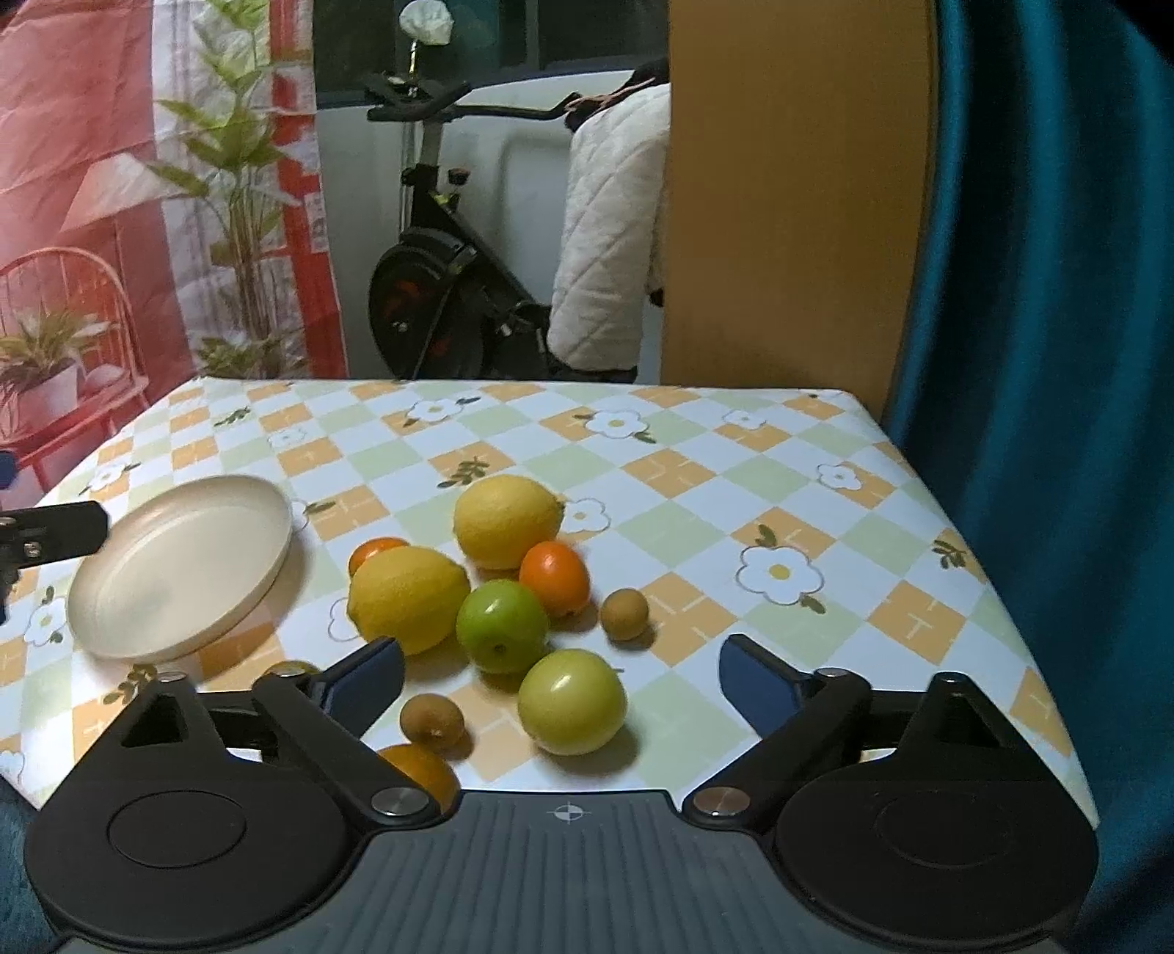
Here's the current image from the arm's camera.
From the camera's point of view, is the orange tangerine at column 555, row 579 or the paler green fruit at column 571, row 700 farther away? The orange tangerine
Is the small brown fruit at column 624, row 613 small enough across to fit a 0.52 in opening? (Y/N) N
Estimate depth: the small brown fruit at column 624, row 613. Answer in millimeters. Approx. 281 mm
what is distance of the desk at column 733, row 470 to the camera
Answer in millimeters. Approx. 425 mm
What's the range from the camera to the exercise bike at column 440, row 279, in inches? Approx. 48.8 in
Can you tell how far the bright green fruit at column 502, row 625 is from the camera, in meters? Approx. 0.255 m
